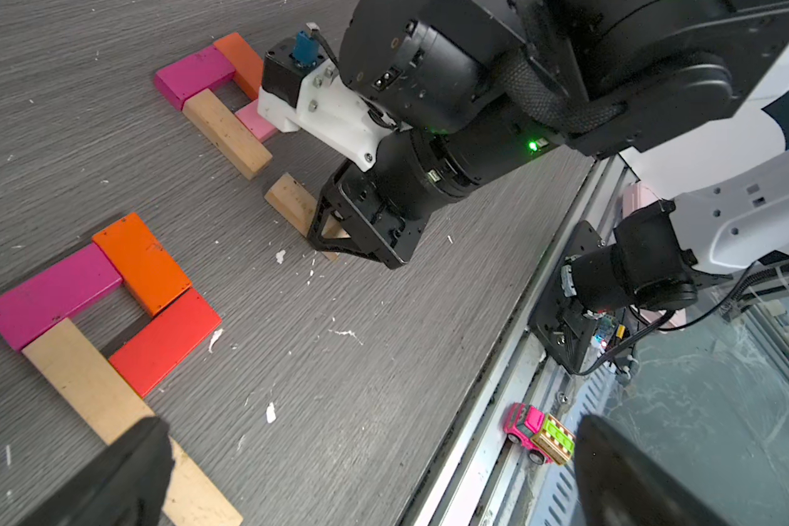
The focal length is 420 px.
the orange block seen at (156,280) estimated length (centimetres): 6.0
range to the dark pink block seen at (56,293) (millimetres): 241
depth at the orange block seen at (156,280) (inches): 10.6
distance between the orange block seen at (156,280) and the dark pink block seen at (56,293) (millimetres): 53
